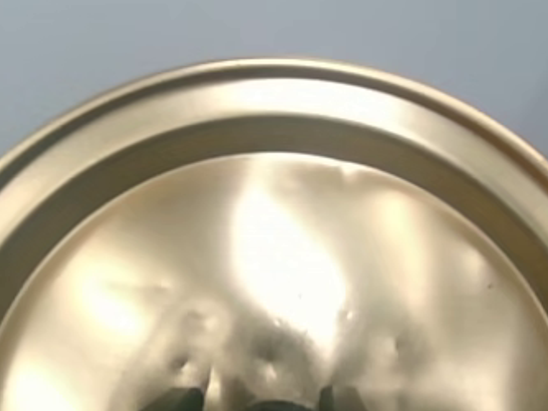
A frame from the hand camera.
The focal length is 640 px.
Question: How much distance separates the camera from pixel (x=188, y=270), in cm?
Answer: approximately 15.0 centimetres

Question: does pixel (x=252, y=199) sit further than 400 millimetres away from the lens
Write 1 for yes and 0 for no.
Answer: 0

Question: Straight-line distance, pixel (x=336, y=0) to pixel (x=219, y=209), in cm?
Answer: approximately 25.8 centimetres

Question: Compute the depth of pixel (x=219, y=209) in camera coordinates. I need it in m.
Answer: approximately 0.152 metres

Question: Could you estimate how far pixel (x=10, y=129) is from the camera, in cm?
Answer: approximately 34.1 centimetres

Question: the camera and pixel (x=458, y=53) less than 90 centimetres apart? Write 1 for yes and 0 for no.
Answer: 1

